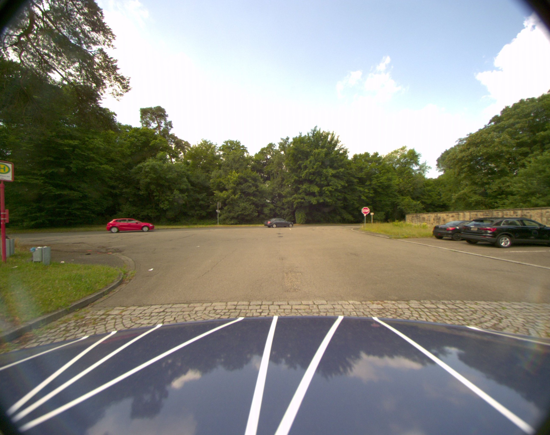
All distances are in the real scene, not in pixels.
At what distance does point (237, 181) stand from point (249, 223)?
28.5ft

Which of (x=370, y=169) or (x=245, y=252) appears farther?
(x=370, y=169)

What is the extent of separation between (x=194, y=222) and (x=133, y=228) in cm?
1790

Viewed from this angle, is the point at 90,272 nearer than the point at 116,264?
Yes

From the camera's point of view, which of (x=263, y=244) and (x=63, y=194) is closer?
(x=263, y=244)

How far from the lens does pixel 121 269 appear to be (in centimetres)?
671

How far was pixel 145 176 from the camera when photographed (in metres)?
30.2

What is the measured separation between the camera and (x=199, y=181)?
38107 mm

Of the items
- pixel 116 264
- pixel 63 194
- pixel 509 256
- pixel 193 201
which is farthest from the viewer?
pixel 193 201

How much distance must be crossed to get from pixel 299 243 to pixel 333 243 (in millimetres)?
2077

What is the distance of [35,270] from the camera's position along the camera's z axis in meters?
5.74

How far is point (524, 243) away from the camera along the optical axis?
32.7 feet

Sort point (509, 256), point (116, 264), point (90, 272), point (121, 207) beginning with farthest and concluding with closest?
point (121, 207) > point (509, 256) > point (116, 264) > point (90, 272)

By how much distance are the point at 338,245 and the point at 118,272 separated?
9.92 meters

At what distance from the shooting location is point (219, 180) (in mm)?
37435

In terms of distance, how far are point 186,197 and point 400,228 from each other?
31.2 m

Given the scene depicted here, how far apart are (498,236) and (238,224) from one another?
3465 cm

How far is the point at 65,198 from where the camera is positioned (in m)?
21.6

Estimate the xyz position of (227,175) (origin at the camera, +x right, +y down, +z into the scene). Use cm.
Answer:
(-1047, -942, 4168)

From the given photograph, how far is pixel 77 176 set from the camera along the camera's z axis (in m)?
23.1

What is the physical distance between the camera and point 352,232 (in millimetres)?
21937

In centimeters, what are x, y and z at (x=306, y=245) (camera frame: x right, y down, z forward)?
(172, 145, 1108)

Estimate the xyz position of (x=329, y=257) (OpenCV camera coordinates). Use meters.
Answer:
(2.15, 1.52, 7.84)
